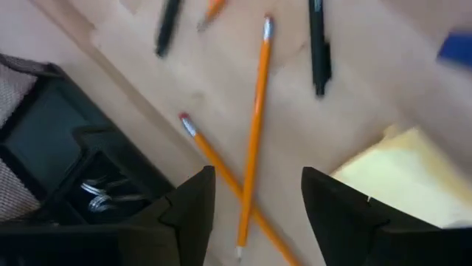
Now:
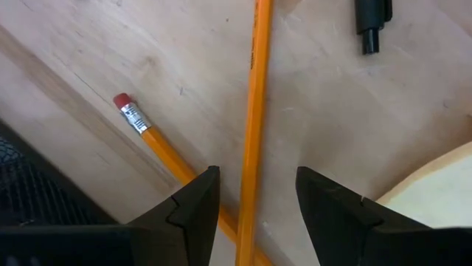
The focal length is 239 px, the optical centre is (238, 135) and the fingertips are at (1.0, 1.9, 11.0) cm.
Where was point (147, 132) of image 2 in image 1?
[196, 135]
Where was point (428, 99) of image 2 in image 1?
[354, 122]
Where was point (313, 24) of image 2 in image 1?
[291, 77]
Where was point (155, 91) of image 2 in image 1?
[201, 112]
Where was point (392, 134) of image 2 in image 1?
[334, 140]
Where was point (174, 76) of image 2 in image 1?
[212, 104]
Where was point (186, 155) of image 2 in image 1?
[216, 148]
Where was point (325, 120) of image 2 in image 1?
[296, 131]
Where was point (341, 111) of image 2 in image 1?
[305, 126]
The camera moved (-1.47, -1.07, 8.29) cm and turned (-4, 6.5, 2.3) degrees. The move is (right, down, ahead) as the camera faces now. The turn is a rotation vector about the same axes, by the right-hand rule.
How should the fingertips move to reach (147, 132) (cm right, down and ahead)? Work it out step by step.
Same point in image 1: (196, 135)
Lens distortion: small
With the camera's turn undone = (196, 135) rotated by (4, -6.5, -2.3) degrees = (167, 120)
Shift in x = 167 - 147 = 20 px
Pixels from centre = 167 - 238 = -71 px
Depth = (focal length · move right - pixels from centre · move ahead) / shift = (239 · (-1.47) - (-71) · 8.29) / 20 = (-351.33 - (-588.59)) / 20 = 237.26 / 20 = 11.9 cm
Right of the camera = (x - centre x) · depth / focal length = (147 - 238) · 11.9 / 239 = -4.5 cm
Down from the camera = (y - centre y) · depth / focal length = (132 - 135) · 11.9 / 239 = -0.1 cm
From the fingertips = (right, down, depth) - fingertips = (-4.5, -0.1, 11.9) - (1.0, 1.9, 11.0) = (-5.5, -2.0, 0.9) cm
Between the fingers? no
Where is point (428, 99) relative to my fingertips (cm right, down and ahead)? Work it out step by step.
Same point in image 1: (354, 122)
Lens distortion: small
With the camera's turn undone = (354, 122) rotated by (4, -6.5, -2.3) degrees = (322, 102)
Shift in x = 322 - 428 = -106 px
Pixels from centre = 322 - 238 = 84 px
Depth = (focal length · move right - pixels from centre · move ahead) / shift = (239 · (-1.47) - 84 · 8.29) / (-106) = (-351.33 - 696.36) / (-106) = -1047.69 / (-106) = 9.9 cm
Right of the camera = (x - centre x) · depth / focal length = (428 - 238) · 9.9 / 239 = 7.9 cm
Down from the camera = (y - centre y) · depth / focal length = (99 - 135) · 9.9 / 239 = -1.5 cm
From the fingertips = (right, down, depth) - fingertips = (7.9, -1.5, 9.9) - (1.0, 1.9, 11.0) = (6.9, -3.4, -1.1) cm
Between the fingers? no
